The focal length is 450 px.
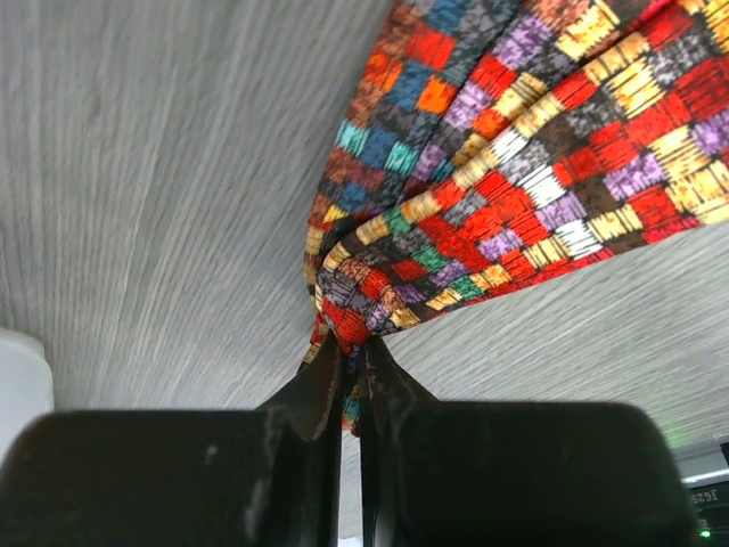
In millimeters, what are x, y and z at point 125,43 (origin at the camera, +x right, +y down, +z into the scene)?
(-47, -45, 86)

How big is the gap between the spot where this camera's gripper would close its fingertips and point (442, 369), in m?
0.041

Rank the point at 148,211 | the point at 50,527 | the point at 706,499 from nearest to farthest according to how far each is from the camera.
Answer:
the point at 50,527 < the point at 148,211 < the point at 706,499

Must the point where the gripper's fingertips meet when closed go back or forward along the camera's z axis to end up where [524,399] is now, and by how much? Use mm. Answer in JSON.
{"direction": "forward", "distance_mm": 29}

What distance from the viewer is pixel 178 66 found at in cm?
8.9

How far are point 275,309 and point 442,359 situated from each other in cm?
6.2

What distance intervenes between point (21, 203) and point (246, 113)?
3.02 inches

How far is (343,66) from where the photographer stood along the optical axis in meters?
0.086

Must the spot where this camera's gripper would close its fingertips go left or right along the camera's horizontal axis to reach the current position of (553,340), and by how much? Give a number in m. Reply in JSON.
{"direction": "right", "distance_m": 0.065}

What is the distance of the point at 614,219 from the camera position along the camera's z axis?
93mm

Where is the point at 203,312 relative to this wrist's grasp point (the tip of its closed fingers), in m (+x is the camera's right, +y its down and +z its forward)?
(-0.053, -0.006, 0.005)

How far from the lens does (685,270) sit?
0.116 metres

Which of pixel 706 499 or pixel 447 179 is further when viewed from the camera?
pixel 706 499

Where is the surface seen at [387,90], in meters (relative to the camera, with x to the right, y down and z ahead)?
(0.004, -0.036, 0.087)

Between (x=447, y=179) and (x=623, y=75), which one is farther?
(x=447, y=179)

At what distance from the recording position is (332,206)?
0.352ft

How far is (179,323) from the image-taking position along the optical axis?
161 millimetres

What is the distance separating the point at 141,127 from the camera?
10.0cm

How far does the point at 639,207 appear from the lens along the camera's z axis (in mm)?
90

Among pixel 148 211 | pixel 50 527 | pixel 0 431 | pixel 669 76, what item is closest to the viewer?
pixel 50 527

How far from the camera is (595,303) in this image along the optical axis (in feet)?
0.428

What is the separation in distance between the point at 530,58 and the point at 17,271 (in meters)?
0.164

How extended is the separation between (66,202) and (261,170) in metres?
0.059

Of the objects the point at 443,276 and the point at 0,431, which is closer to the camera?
the point at 443,276

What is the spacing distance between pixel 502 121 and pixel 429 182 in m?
0.020

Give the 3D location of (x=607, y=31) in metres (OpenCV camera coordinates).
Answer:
(0.041, -0.042, 0.075)

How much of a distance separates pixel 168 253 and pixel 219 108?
0.055 metres
